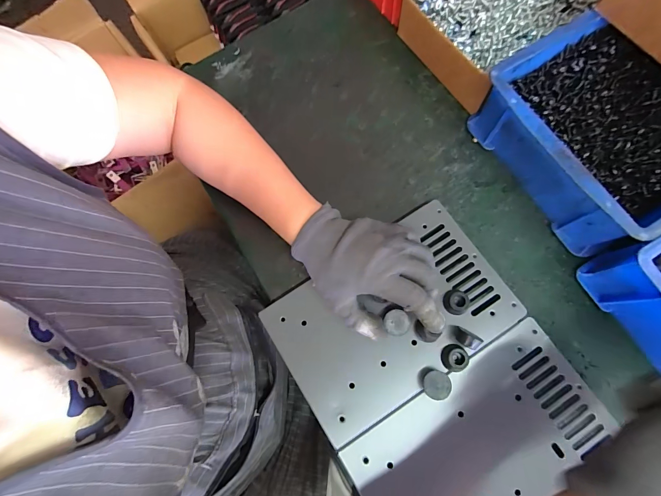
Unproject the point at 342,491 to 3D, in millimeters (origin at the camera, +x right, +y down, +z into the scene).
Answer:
(18, 374, 496)

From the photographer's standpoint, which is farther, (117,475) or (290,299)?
(290,299)

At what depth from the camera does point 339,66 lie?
0.424 m

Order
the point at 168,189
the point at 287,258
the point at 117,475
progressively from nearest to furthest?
the point at 117,475 → the point at 287,258 → the point at 168,189

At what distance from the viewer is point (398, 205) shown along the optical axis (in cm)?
37.0

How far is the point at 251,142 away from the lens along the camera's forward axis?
31.8 cm

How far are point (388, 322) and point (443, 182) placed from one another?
7.00 inches

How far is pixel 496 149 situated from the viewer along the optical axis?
0.373 metres

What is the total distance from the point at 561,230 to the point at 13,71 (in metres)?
0.469

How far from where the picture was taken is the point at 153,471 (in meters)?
0.218

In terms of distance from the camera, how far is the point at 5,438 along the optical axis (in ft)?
0.504

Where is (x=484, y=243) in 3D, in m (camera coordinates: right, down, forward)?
(0.170, -0.005, 0.355)

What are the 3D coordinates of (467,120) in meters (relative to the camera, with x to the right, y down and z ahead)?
(0.164, -0.154, 0.387)

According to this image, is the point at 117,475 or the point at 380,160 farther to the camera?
the point at 380,160

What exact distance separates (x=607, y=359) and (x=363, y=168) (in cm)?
31.9

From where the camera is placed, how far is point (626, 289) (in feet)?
0.958

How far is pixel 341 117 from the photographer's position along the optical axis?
0.403 m

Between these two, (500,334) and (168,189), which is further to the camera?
(168,189)

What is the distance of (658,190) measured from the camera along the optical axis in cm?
30.9

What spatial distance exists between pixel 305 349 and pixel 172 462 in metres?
0.138

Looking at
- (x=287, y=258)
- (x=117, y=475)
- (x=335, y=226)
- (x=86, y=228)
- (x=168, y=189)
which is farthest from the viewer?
(x=168, y=189)

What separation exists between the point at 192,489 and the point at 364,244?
0.985 ft

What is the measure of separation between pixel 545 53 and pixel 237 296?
1.449ft
